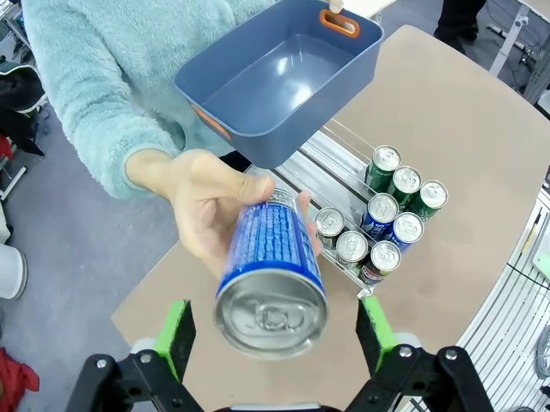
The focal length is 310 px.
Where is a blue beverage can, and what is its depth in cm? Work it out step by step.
Position in the image: (382, 209)
Endpoints: (368, 207), (391, 223)
Span in pixels = √((391 - 368)² + (223 - 207)²) = 28 px
Physical span ≈ 4.5 cm
Depth = focal length · physical span / span in pixels = 310 · 4.5 / 28 = 49.8 cm
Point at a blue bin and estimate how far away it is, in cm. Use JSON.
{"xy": [266, 86], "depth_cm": 47.8}
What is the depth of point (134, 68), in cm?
42.2
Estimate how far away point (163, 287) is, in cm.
64.0
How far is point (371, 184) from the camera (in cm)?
58.9
